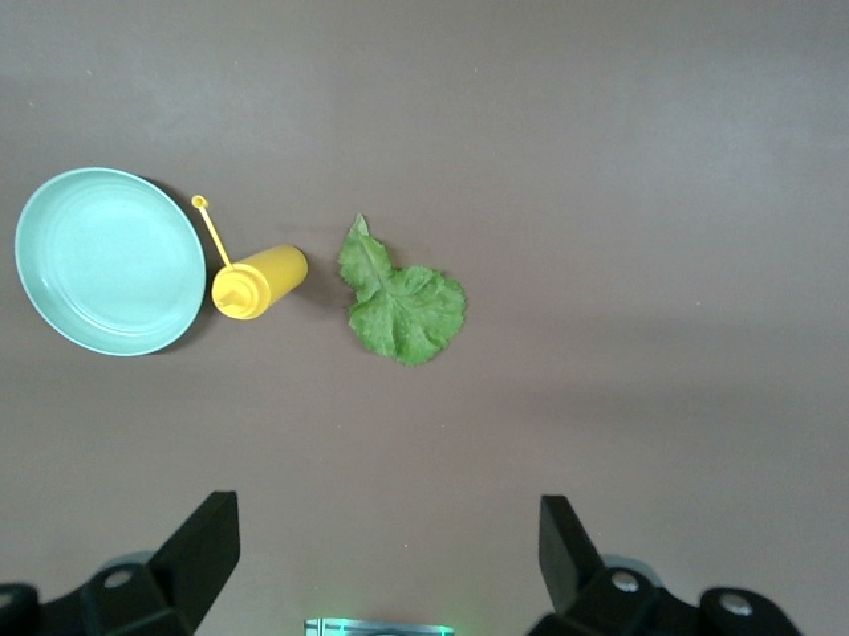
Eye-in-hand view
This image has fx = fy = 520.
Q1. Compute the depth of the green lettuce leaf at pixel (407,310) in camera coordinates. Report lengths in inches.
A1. approximately 21.8 inches

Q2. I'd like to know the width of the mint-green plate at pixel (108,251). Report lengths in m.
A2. approximately 0.196 meters

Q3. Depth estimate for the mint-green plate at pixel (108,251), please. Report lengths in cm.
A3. approximately 54.9 centimeters

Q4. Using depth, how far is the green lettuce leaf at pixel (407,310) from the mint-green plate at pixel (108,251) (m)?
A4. approximately 0.330 meters

